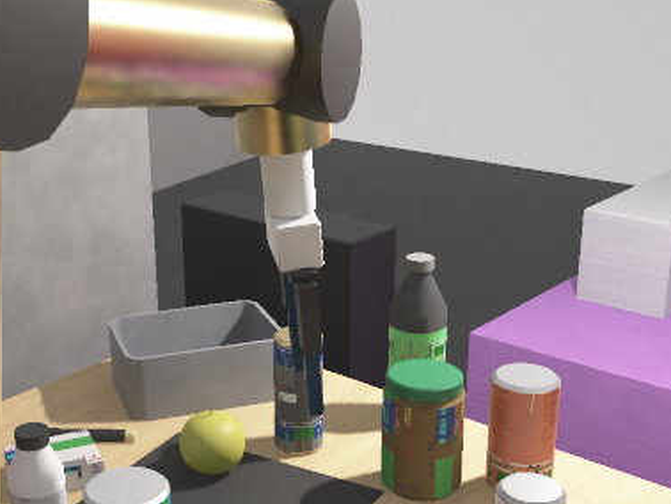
Q1. Where along the depth axis is the bin at (194, 370), counting from the camera?
A1. 1.21 meters

Q2. distance from camera to the point at (189, 318)?
A2. 1.34 meters

Q3. What is the distance between the camera and the can at (126, 503)?
A3. 0.97 meters

Q4. I want to know how far the point at (167, 371) is from the camera.
A4. 1.20 meters

Q5. How far does the point at (213, 430) lie from the point of view of this shot?
A5. 1.07 meters

Q6. Along the viewing direction, how far away is the point at (329, 384)?
A6. 1.31 meters

Q7. How far off is the point at (235, 11) from whoever took this picture?
A7. 0.65 meters

Q8. Say which is nearer to the lens: the point at (302, 391) or the point at (263, 275).
A8. the point at (302, 391)

